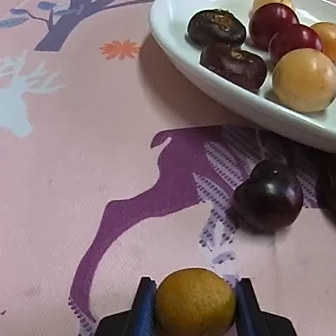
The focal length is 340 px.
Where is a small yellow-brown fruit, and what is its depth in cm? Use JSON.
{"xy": [195, 307], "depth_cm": 10.5}
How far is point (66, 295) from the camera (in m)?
0.122
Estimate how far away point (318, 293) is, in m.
0.137
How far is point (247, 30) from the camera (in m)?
0.269
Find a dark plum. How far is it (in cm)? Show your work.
Position in the image: (269, 196)
Opposite edges: (246, 227), (293, 171)
Span in the image = sqrt((293 - 246)^2 + (227 - 171)^2) = 73 px
True span: about 3.2 cm
Distance from the camera = focal length * true span / span in the image = 340 * 3.2 / 73 = 14.9 cm
